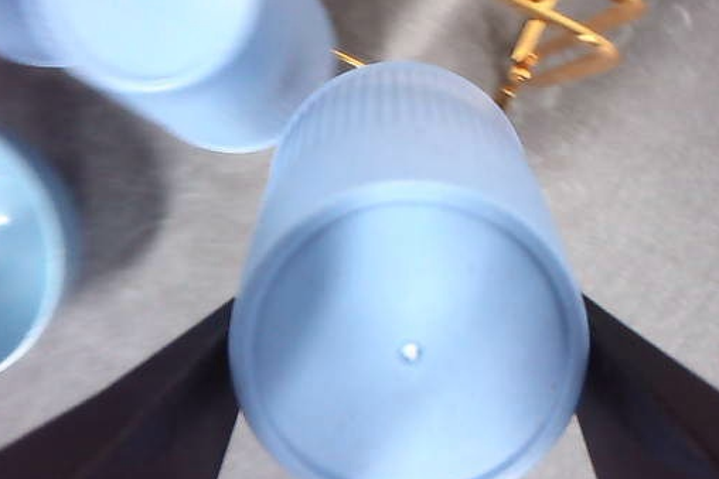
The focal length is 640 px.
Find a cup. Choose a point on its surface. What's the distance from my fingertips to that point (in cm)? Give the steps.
Where the fingertips would meet: pixel (408, 317), depth: about 12.3 cm
Cup: pixel (409, 332), depth: about 9.8 cm
Forward = object depth - fingertip depth = 9.8 - 12.3 = -2.5 cm
Right of the fingertips: about 0.0 cm
Down from the fingertips: about -0.4 cm
Total distance = sqrt(forward^2 + right^2 + down^2) = sqrt((-2.5)^2 + 0.0^2 + (-0.4)^2) = 2.5 cm
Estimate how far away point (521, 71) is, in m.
0.294
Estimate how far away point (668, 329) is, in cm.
31.5
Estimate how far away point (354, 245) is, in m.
0.094
